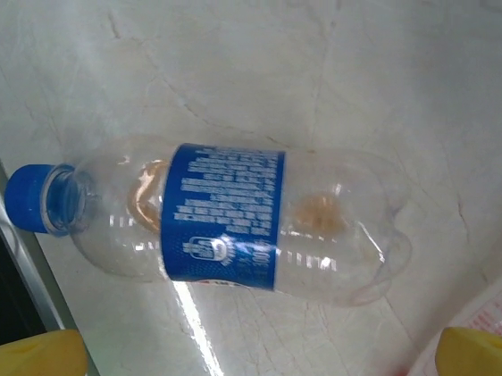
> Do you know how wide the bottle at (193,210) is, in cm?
5.1 cm
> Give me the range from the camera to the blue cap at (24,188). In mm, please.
138 mm
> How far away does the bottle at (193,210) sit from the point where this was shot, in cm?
12.0 cm
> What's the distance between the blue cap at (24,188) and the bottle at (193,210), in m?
0.074 m
